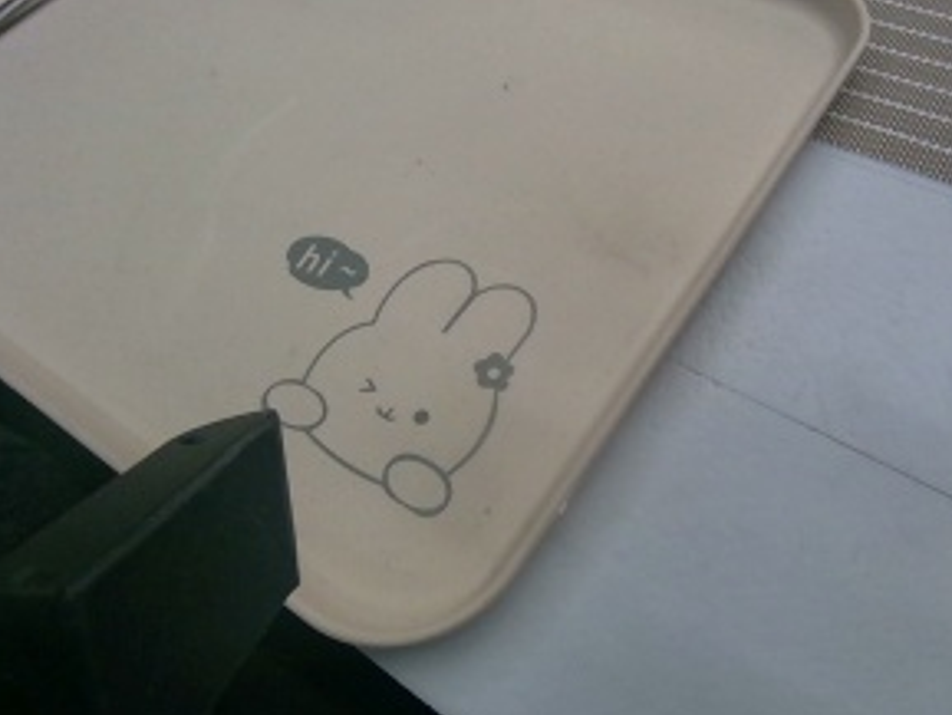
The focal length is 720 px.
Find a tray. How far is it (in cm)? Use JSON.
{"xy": [367, 215], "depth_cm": 23.9}
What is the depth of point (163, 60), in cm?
29.3
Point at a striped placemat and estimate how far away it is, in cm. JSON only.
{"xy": [927, 103], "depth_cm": 23.7}
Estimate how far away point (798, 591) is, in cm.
16.9
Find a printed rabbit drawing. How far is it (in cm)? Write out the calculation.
Position in the image: (393, 400)
Edge pixels: (344, 467), (474, 272)
Size in pixels = sqrt((474 - 344)**2 + (467 - 272)**2) = 234 px
Physical size ~ 7.0 cm
Distance = focal length * physical size / size in pixels = 720 * 7.0 / 234 = 21.5 cm
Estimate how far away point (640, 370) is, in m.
0.20
